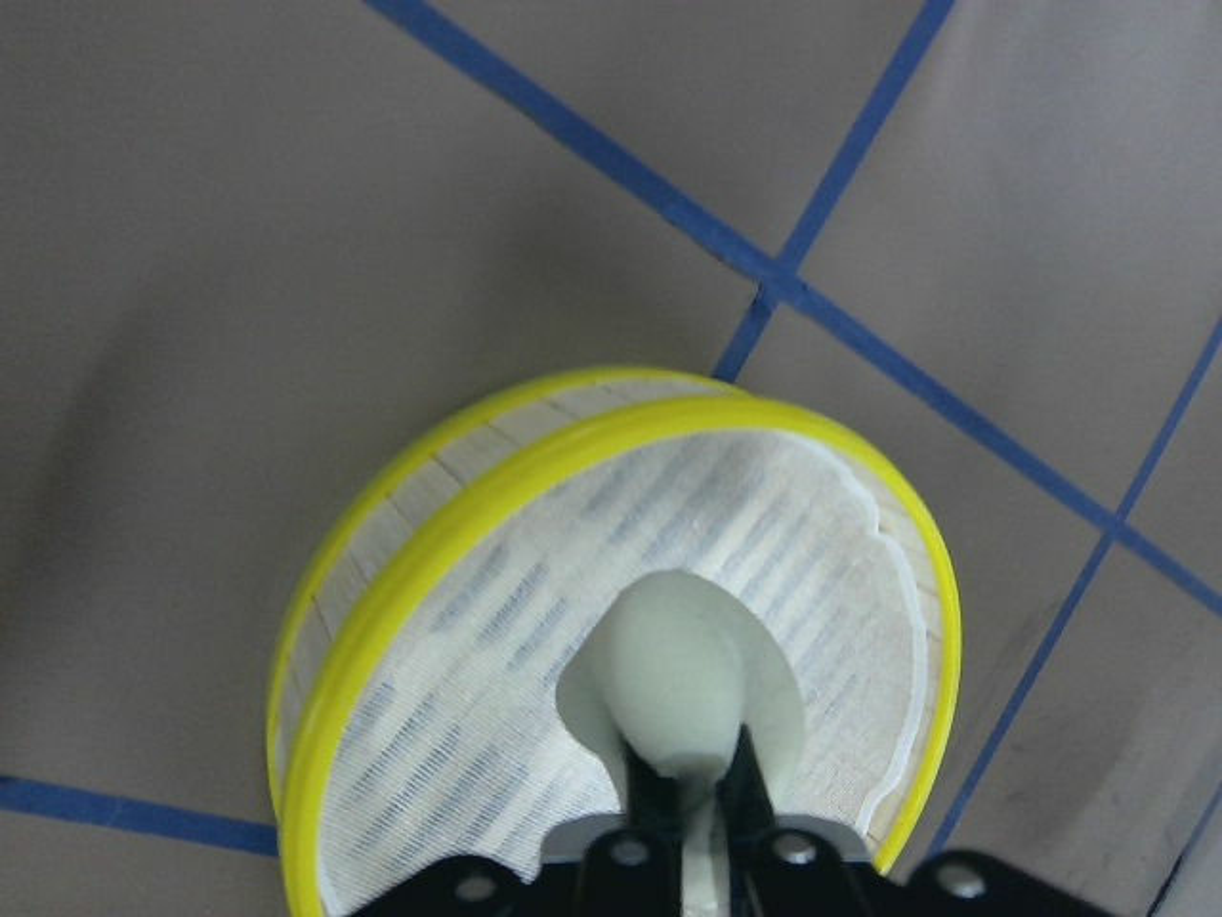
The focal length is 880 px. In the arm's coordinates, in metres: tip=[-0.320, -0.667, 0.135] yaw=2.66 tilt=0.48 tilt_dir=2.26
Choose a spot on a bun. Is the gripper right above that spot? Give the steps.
Bun: at (673, 665)
Going straight down, the gripper lands at: (494, 564)
Offset right in the image ≈ -0.003 m
Offset up in the image ≈ 0.022 m (as if seen from straight overhead; perspective puts the point's pixel below the landing spot)
Image right, in the arm's axes = (cos(yaw), sin(yaw)) = (cos(2.66), sin(2.66)) = (-0.886, 0.463)
Image up, in the arm's axes = (-sin(yaw), cos(yaw)) = (-0.463, -0.886)
Move = offset right × image right + offset up × image up = -0.003 × (-0.886, 0.463) + 0.022 × (-0.463, -0.886) = (-0.008, -0.021) m
Goal = tip + move = (-0.320, -0.667) + (-0.008, -0.021) = (-0.328, -0.688) m
Distance to move = √((-0.008)² + (-0.021)²) = 0.022 m
Lined up (within 0.02 m)? 0.022 ≥ 0.02, so no
